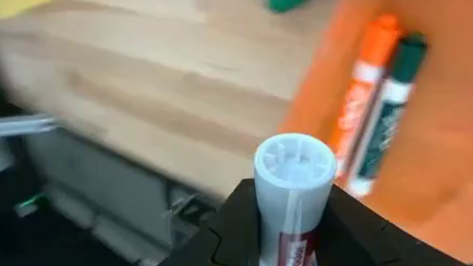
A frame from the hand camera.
1. Relative to the photo, should the orange marker at pixel (x=384, y=31) be pushed down or up so it arrives at the green marker at pixel (x=381, y=129)?
down
2. For the green marker at pixel (x=381, y=129) to reach the location of the green cap at pixel (x=410, y=52), what distances along the camera's left/right, up/down and forward/back are needed? Report lengths in centimetres. Positive means left and up and forward.
-0.6, 4.3, -2.9
3. Is the green cap at pixel (x=410, y=52) more than 3cm wide?
nope
4. Say right or left: which way should the orange marker at pixel (x=384, y=31) move to be centred horizontally in this photo?
left
